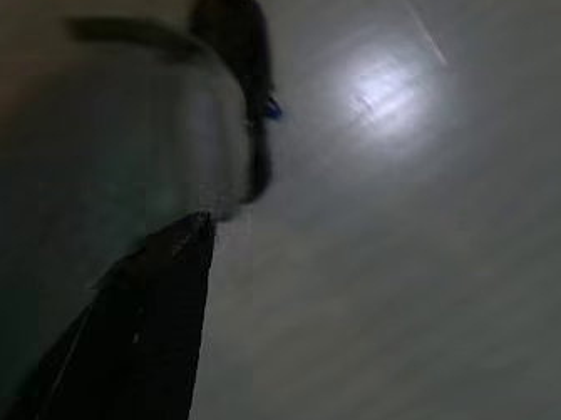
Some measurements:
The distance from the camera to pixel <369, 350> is 0.668 meters.
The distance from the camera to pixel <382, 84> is 0.588 meters.
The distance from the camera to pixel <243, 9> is 0.570 meters.
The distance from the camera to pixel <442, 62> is 0.575 meters.
